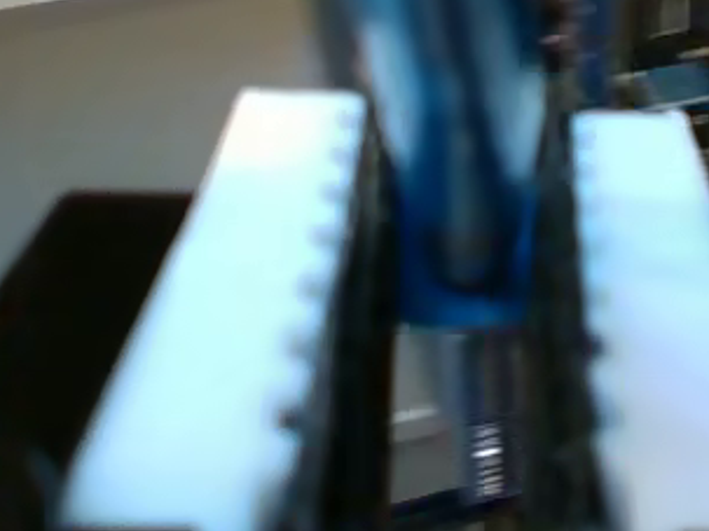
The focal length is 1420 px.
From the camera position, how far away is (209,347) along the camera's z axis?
8.0 centimetres

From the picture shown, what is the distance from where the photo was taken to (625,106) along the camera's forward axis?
351mm

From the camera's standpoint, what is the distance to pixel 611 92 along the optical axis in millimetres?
350

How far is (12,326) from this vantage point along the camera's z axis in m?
0.085

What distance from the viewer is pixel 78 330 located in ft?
0.276

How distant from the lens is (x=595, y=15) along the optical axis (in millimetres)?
338

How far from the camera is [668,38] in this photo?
340 mm
